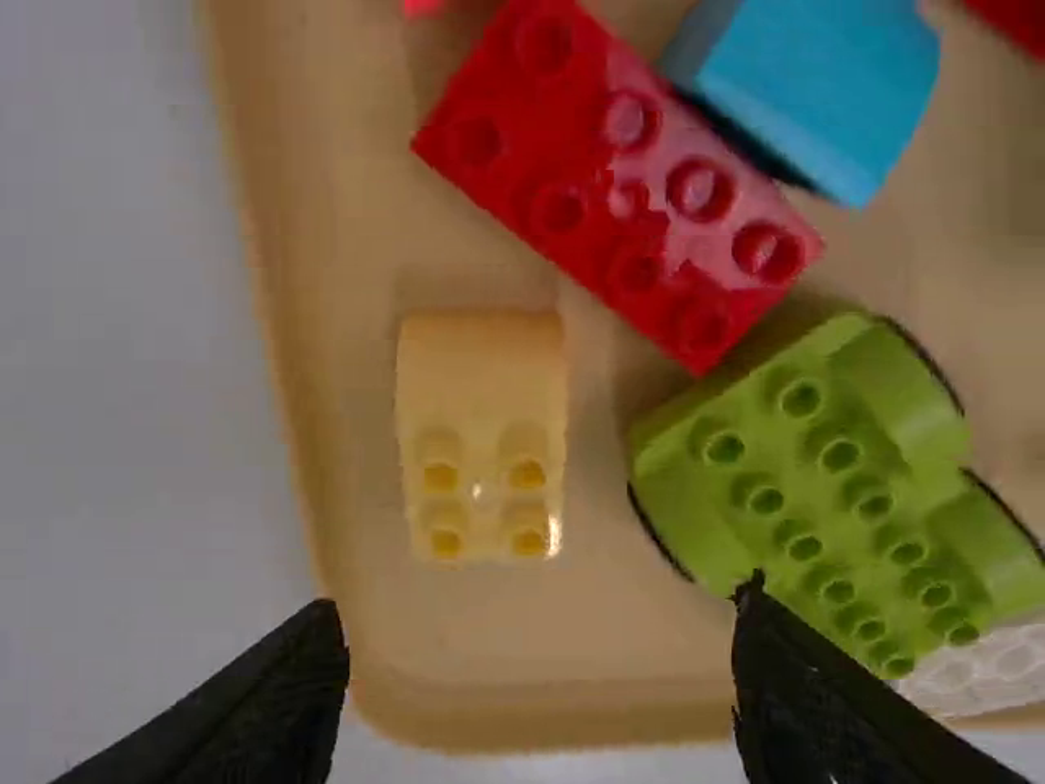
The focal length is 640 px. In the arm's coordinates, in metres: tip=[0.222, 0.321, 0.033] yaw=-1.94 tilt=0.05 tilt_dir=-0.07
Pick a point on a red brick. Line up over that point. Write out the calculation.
Red brick: at (613, 180)
Spot straight below the gripper: (541, 488)
Error right in the image ≈ 0.012 m
Error up in the image ≈ 0.060 m
Image right, in the arm's axes = (cos(yaw), sin(yaw)) = (cos(-1.94), sin(-1.94)) = (-0.361, -0.933)
Image up, in the arm's axes = (-sin(yaw), cos(yaw)) = (0.933, -0.361)
Move = error right × image right + error up × image up = 0.012 × (-0.361, -0.933) + 0.060 × (0.933, -0.361) = (0.052, -0.033) m
New position = tip + move = (0.222, 0.321) + (0.052, -0.033) = (0.274, 0.288) m
Length of the move = √(0.052² + (-0.033)²) = 0.062 m
Lined up before the move (within 0.02 m)? 0.062 ≥ 0.02, so no
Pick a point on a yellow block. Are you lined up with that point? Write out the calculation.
Yellow block: at (484, 443)
Spot straight below the gripper: (541, 488)
Error right in the image ≈ -0.011 m
Error up in the image ≈ 0.011 m
Image right, in the arm's axes = (cos(yaw), sin(yaw)) = (cos(-1.94), sin(-1.94)) = (-0.361, -0.933)
Image up, in the arm's axes = (-sin(yaw), cos(yaw)) = (0.933, -0.361)
Move = error right × image right + error up × image up = -0.011 × (-0.361, -0.933) + 0.011 × (0.933, -0.361) = (0.014, 0.006) m
New position = tip + move = (0.222, 0.321) + (0.014, 0.006) = (0.236, 0.327) m
Length of the move = √(0.014² + 0.006²) = 0.015 m
Lined up (within 0.02 m)? 0.015 < 0.02, so yes
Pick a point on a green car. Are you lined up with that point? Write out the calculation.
Green car: at (833, 498)
Spot straight below the gripper: (541, 488)
Error right in the image ≈ 0.060 m
Error up in the image ≈ -0.002 m
Image right, in the arm's axes = (cos(yaw), sin(yaw)) = (cos(-1.94), sin(-1.94)) = (-0.361, -0.933)
Image up, in the arm's axes = (-sin(yaw), cos(yaw)) = (0.933, -0.361)
Move = error right × image right + error up × image up = 0.060 × (-0.361, -0.933) + (-0.002) × (0.933, -0.361) = (-0.024, -0.055) m
New position = tip + move = (0.222, 0.321) + (-0.024, -0.055) = (0.198, 0.266) m
Length of the move = √((-0.024)² + (-0.055)²) = 0.060 m
Lined up (within 0.02 m)? 0.060 ≥ 0.02, so no
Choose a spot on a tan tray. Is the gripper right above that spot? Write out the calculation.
Tan tray: at (557, 719)
Spot straight below the gripper: (541, 488)
Error right in the image ≈ 0.005 m
Error up in the image ≈ -0.090 m
Image right, in the arm's axes = (cos(yaw), sin(yaw)) = (cos(-1.94), sin(-1.94)) = (-0.361, -0.933)
Image up, in the arm's axes = (-sin(yaw), cos(yaw)) = (0.933, -0.361)
Move = error right × image right + error up × image up = 0.005 × (-0.361, -0.933) + (-0.090) × (0.933, -0.361) = (-0.086, 0.028) m
New position = tip + move = (0.222, 0.321) + (-0.086, 0.028) = (0.136, 0.349) m
Length of the move = √((-0.086)² + 0.028²) = 0.090 m
Lined up (within 0.02 m)? 0.090 ≥ 0.02, so no
